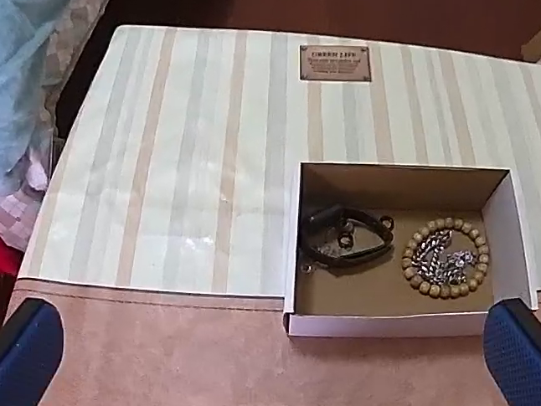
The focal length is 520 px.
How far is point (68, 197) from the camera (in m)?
0.458
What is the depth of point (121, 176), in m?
0.470
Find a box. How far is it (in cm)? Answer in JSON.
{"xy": [371, 300], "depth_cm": 40.0}
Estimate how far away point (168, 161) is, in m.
0.478
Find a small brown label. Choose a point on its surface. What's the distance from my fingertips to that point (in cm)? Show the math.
Where the fingertips would meet: pixel (269, 286), depth ~ 13.1 cm
Small brown label: pixel (319, 62), depth ~ 54.1 cm
Ahead = object depth - fingertip depth = 54.1 - 13.1 = 41.0 cm
Right of the fingertips ~ 5.3 cm
Down from the fingertips ~ -13.1 cm
Total distance = sqrt(ahead**2 + right**2 + down**2) = sqrt(41.0**2 + 5.3**2 + (-13.1)**2) = 43.4 cm
